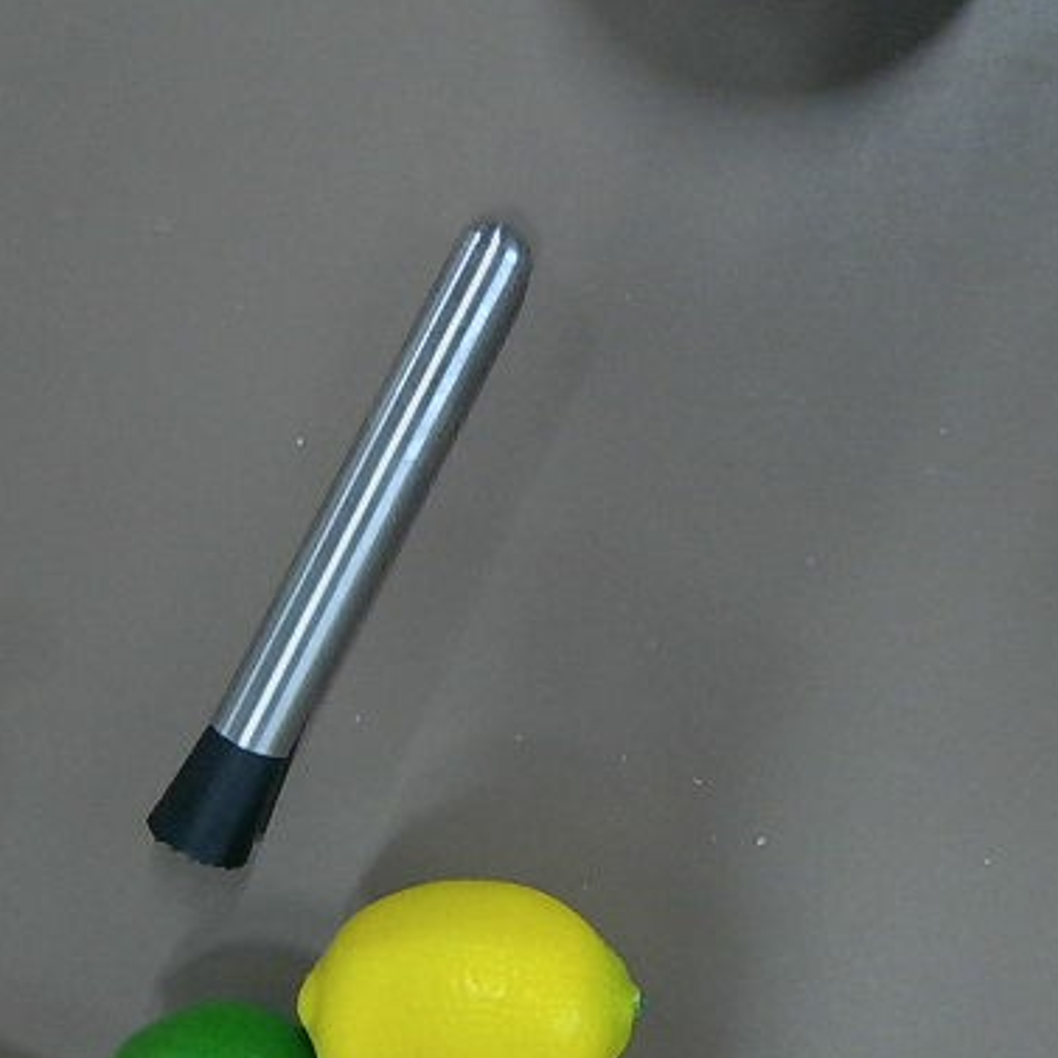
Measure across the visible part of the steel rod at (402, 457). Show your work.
Physical span: about 20.4 cm
Opposite edges: (189, 856), (519, 240)
Span in the image = sqrt((519 - 189)^2 + (856 - 240)^2) = 699 px
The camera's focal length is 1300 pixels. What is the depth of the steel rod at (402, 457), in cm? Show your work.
Distance = focal length * physical span / span in the image = 1300 * 20.4 / 699 = 37.9 cm
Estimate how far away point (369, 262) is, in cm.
40.9
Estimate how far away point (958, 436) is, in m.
0.380
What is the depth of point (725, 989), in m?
0.377
